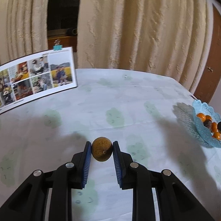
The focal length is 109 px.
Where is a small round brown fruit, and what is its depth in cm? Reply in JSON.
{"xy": [102, 149], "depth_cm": 11.2}
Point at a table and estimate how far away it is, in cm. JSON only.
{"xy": [120, 99], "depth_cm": 32.4}
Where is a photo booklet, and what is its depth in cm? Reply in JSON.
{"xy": [32, 79], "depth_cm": 26.3}
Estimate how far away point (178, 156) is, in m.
0.188
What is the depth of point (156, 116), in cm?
27.9
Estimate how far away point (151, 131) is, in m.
0.239
